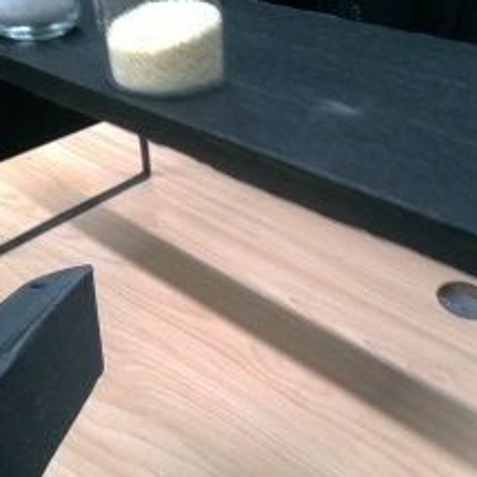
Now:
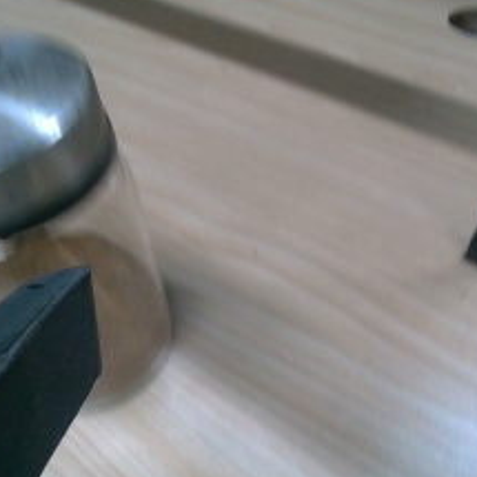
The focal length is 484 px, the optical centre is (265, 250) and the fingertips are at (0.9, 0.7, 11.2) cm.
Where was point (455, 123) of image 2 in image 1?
[443, 421]
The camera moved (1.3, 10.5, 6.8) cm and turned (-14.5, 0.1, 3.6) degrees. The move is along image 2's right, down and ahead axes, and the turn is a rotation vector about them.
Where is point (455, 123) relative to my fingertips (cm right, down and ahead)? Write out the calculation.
Same point in image 1: (443, 421)
Lens distortion: small
With the camera's turn undone = (443, 421) rotated by (14.5, -0.1, -3.6) degrees = (439, 281)
Disparity in y = 281 - 123 = 158 px
Pixels from centre = 281 - 250 = 31 px
Depth = (focal length * move down - pixels from centre * move ahead) / disparity = (484 * 10.5 - 31 * 6.8) / 158 = (5082 - 210.8) / 158 = 4871.2 / 158 = 30.8 cm
Right of the camera = (x - centre x) * depth / focal length = (455 - 265) * 30.8 / 484 = 12.1 cm
Down from the camera = (y - centre y) * depth / focal length = (123 - 250) * 30.8 / 484 = -8.1 cm
From the fingertips = (right, down, depth) - fingertips = (12.1, -8.1, 30.8) - (0.9, 0.7, 11.2) = (11.2, -8.8, 19.6) cm
Is that point where the fingertips would close? no
